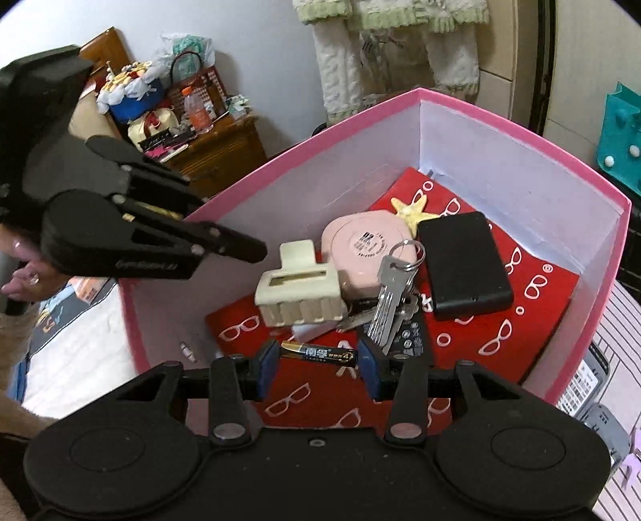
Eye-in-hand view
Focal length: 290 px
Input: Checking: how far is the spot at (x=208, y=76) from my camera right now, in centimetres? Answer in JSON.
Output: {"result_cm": 89.7}
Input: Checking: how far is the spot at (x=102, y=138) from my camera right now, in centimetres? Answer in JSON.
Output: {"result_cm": 14.5}
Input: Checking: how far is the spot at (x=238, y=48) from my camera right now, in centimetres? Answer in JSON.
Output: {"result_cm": 96.8}
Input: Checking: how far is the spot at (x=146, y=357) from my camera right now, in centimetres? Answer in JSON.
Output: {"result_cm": 13.8}
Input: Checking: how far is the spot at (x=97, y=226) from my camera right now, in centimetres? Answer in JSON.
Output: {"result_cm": 10.2}
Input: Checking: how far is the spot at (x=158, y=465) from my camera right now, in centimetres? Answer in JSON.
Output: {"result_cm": 4.2}
